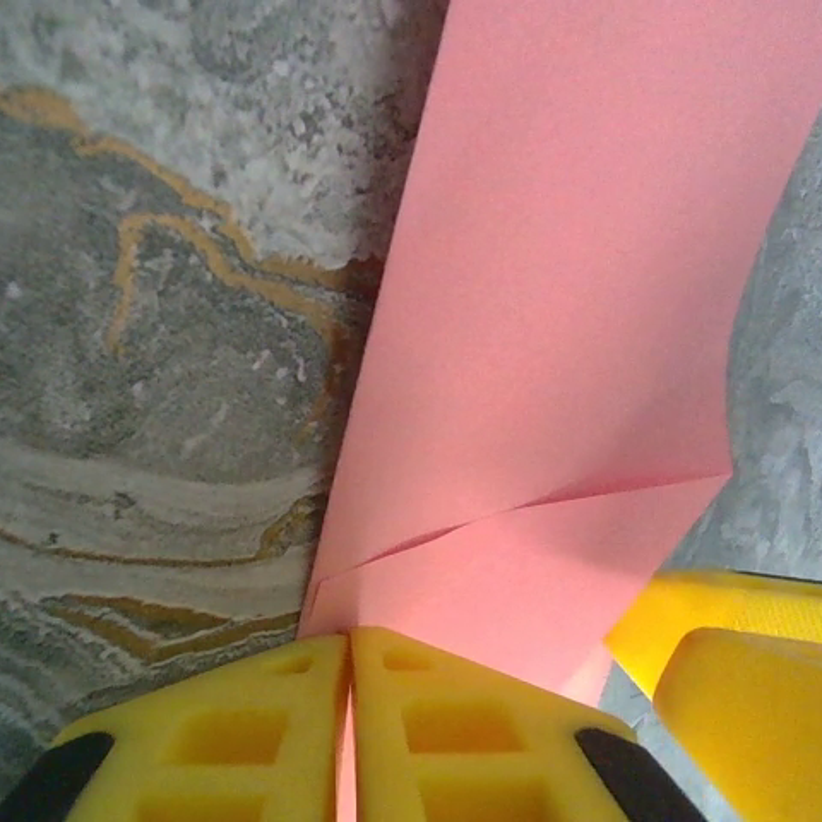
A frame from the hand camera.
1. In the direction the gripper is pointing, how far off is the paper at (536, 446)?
20 millimetres
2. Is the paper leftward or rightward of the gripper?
Right
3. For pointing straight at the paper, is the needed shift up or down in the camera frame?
Up
